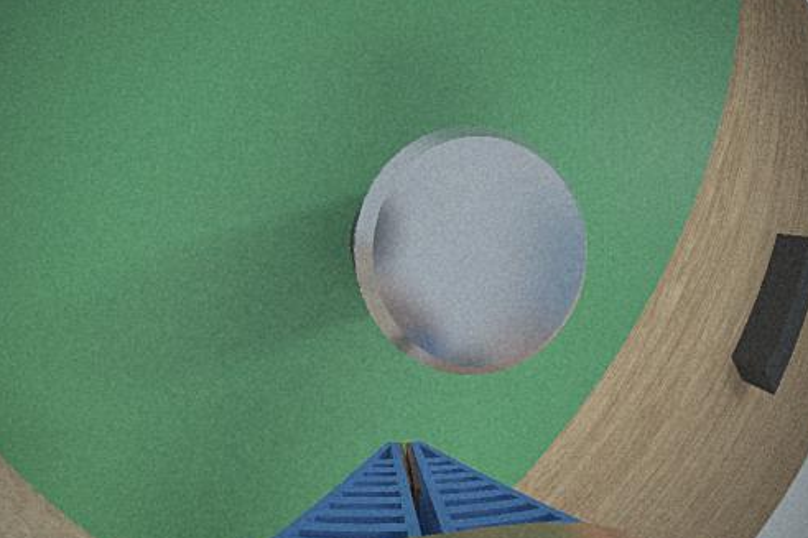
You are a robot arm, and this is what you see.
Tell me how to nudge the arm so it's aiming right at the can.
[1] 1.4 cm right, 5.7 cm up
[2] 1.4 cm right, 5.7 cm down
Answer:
[1]
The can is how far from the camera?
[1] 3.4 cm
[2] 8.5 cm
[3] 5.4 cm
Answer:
[2]
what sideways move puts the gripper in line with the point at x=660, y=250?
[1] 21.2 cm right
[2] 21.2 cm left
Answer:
[1]
